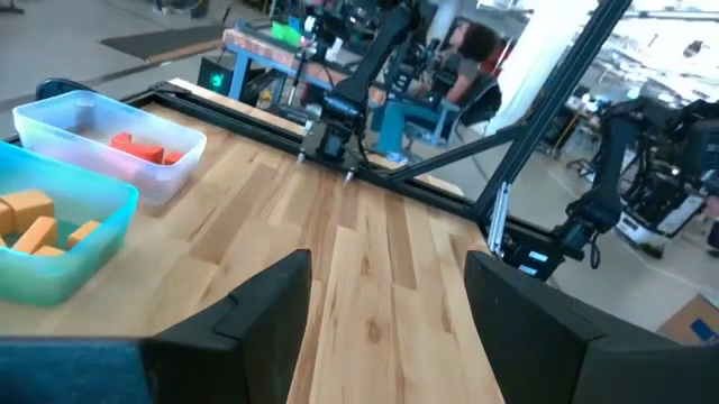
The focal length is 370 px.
Is the teal bin at (41,279) sitting left or right of the fingertips?
left

What's the left-right separation from the fingertips to the orange block at (41,235)? Roughly is fine. Spell it out.
left: three hundred four millimetres

How far is it, along the gripper's heading, from the fingertips to the teal bin at (41,279)? Roughly is fine. Spell it out.
one hundred forty-eight millimetres

How big a vertical shift, in the gripper's own frame, aims the gripper at the teal bin at (41,279)? Roughly is fine. Spell it out.
down: ninety-seven millimetres

